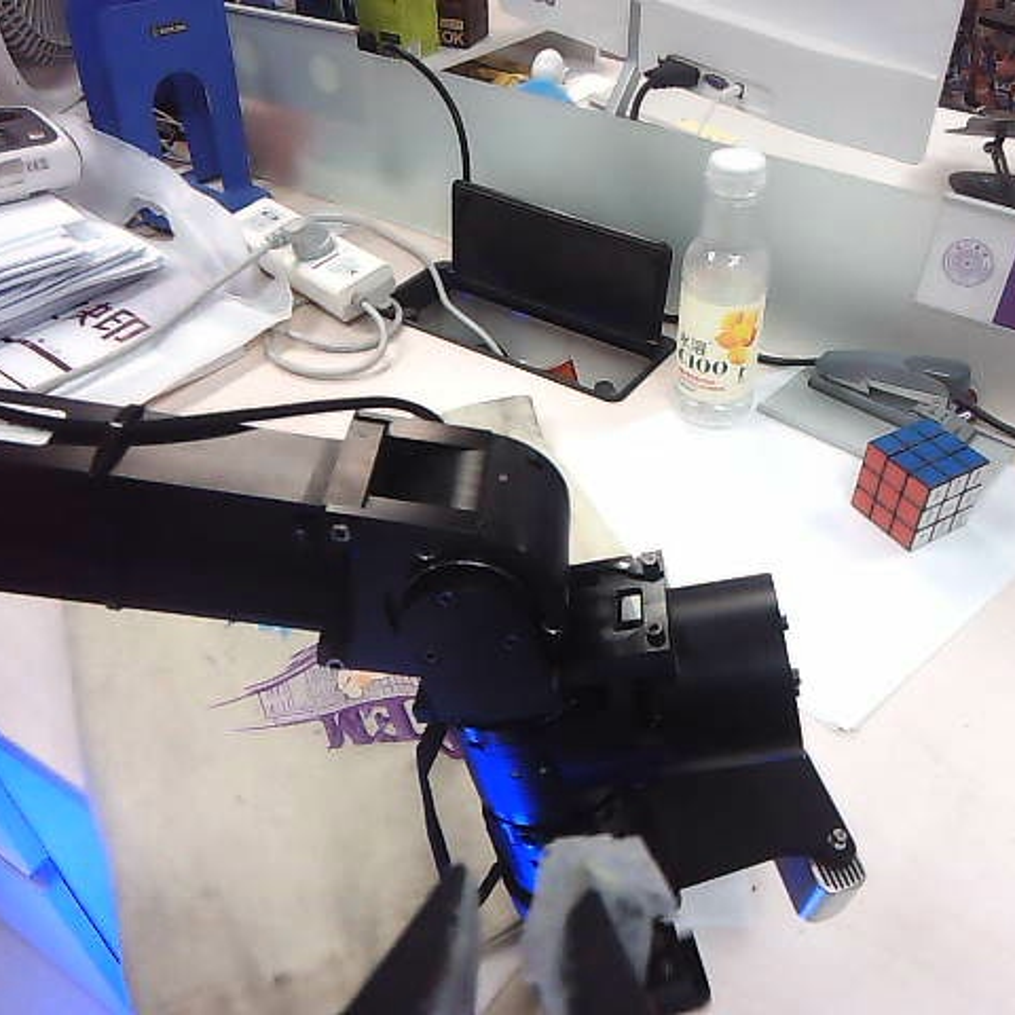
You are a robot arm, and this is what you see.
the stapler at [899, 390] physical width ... 5 cm
